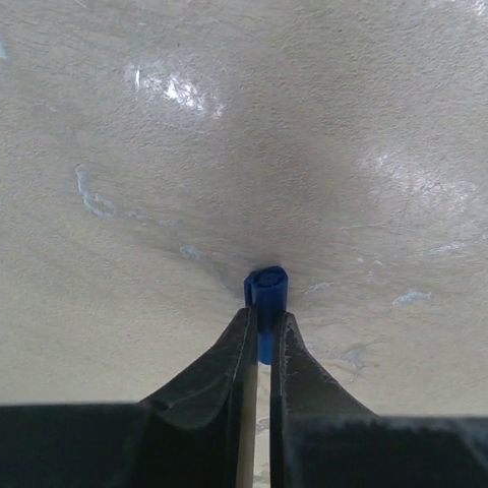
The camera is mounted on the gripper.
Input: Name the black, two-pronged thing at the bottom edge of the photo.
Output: A gripper's fingers
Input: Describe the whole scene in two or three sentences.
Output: A dark gripper reaches in from the bottom of the view, with its two fingers around a small, dark blue, rolled-looking object. The surface beneath is beige-grey and glossy, with pale scuffs and a few bright reflections.
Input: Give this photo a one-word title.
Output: Grasping
